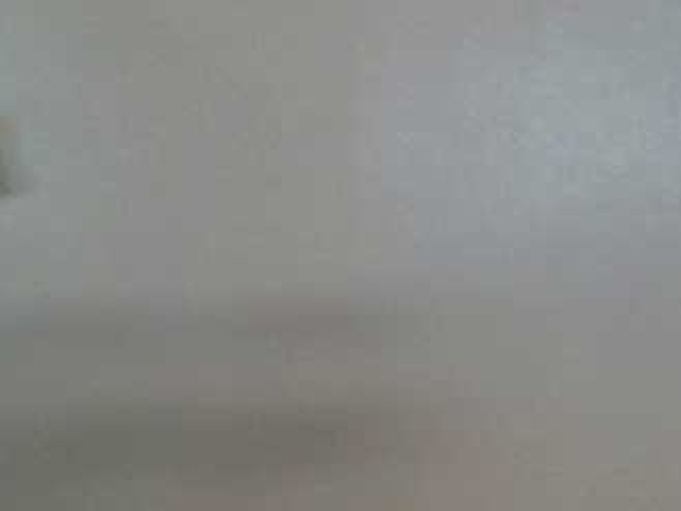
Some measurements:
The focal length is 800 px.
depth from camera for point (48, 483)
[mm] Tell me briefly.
Estimated at 665 millimeters.
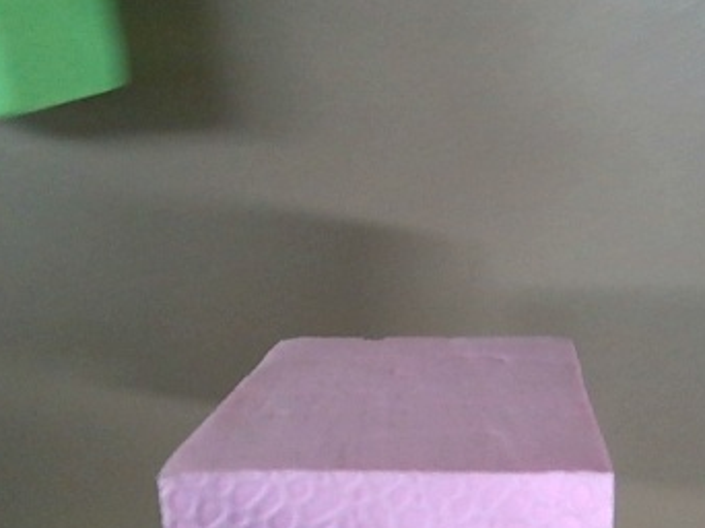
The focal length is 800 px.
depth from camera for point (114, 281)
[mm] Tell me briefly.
Estimated at 269 millimeters.
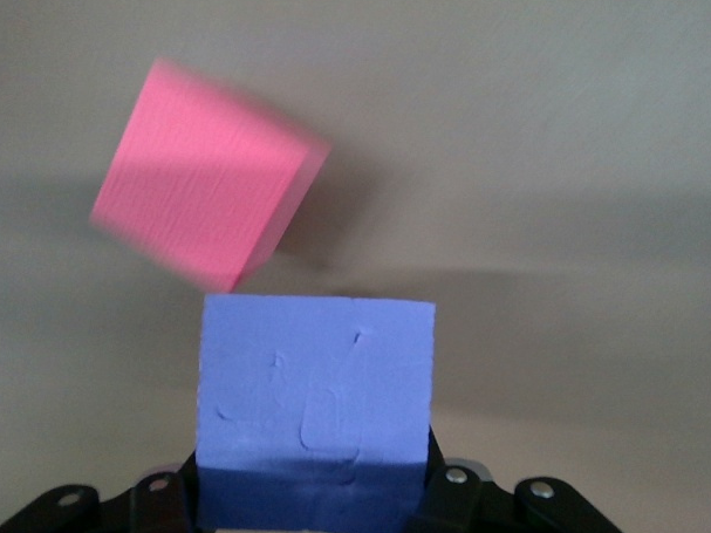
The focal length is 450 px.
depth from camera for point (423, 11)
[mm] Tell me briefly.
Estimated at 192 millimeters.
